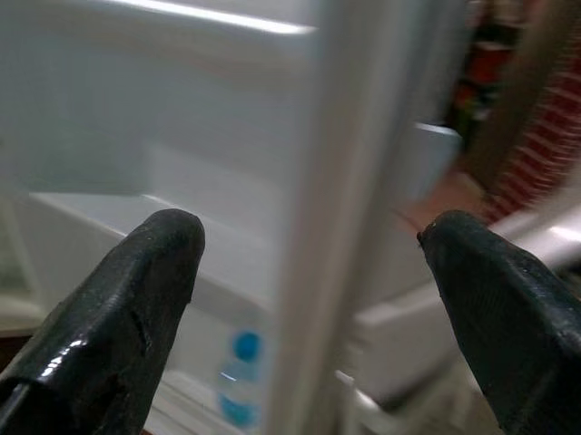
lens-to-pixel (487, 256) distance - 73 mm
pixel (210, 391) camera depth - 465 mm
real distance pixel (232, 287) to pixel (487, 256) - 236 mm
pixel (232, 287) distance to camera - 288 mm
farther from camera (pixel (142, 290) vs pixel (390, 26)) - pixel (390, 26)
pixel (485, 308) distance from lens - 74 mm
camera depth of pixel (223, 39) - 243 mm
